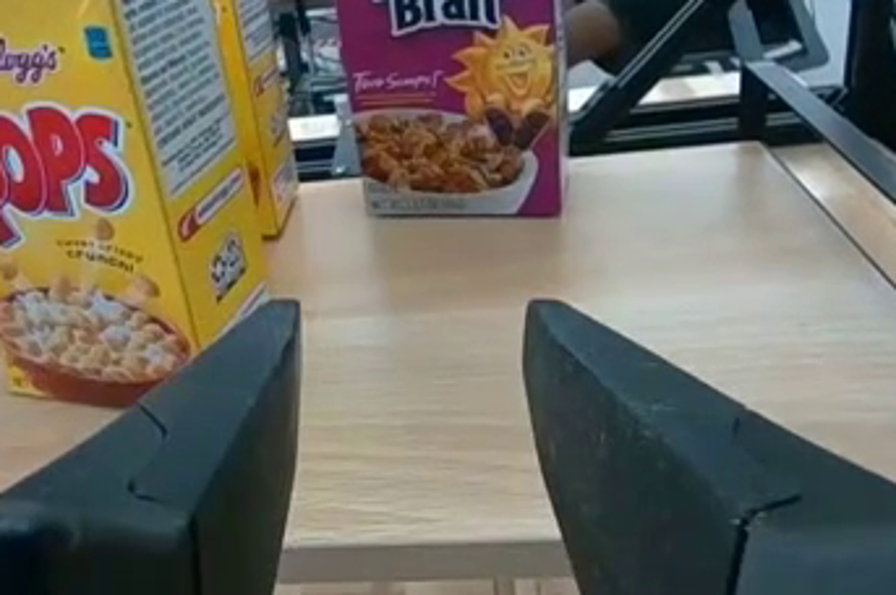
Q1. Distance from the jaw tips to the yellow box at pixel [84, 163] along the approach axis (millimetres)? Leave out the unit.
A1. 100

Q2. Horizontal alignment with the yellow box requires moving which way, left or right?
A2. left

